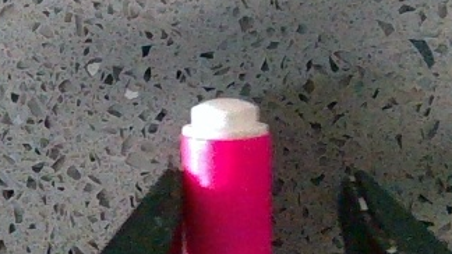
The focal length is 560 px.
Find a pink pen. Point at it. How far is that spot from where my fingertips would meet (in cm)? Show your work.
Where the fingertips would meet: pixel (249, 189), depth ≈ 10.0 cm
Pink pen: pixel (225, 141), depth ≈ 8.6 cm
Forward = object depth − fingertip depth = 8.6 − 10.0 = -1.4 cm
Right of the fingertips ≈ -0.5 cm
Down from the fingertips ≈ -1.0 cm
Straight-line distance = √(forward² + right² + down²) = √((-1.4)² + (-0.5)² + (-1.0)²) = 1.8 cm
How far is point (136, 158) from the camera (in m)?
0.107
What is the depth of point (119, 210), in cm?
10.8
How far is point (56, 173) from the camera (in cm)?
10.9
